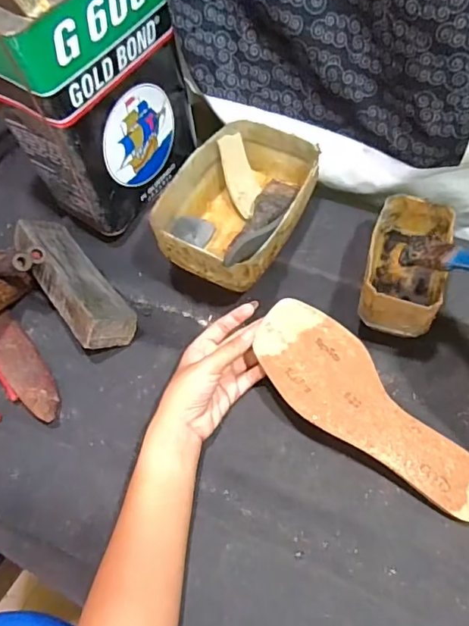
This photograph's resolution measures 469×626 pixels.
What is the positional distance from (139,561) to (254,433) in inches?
5.52

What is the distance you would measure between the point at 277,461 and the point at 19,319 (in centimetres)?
30.5

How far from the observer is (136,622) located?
13.33 inches

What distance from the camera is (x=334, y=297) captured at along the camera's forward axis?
51.6 centimetres

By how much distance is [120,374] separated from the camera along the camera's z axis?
488 millimetres

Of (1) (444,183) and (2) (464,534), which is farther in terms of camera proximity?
(1) (444,183)

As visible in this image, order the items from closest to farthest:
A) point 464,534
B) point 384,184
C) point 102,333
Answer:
1. point 464,534
2. point 102,333
3. point 384,184

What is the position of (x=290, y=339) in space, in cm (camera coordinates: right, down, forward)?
(5.1, 2.4, 43.9)

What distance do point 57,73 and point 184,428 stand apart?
305 millimetres

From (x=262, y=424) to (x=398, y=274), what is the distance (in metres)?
0.205

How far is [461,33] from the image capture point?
1.619ft

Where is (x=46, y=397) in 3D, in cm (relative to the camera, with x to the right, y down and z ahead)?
(-17.5, 8.0, 46.9)

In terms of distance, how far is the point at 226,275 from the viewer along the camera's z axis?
47.8 centimetres

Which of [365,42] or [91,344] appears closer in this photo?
[91,344]

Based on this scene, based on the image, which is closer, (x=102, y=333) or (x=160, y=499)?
(x=160, y=499)

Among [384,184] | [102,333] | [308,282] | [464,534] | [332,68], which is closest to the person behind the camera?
[464,534]

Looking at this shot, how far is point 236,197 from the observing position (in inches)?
21.79

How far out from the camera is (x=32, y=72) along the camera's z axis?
0.397 m

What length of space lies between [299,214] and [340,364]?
0.172 metres

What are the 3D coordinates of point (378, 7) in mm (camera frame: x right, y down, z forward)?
(155, -328, 529)

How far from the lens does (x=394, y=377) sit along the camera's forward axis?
1.606 feet

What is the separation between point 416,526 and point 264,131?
426mm

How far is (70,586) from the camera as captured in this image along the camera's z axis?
392 millimetres
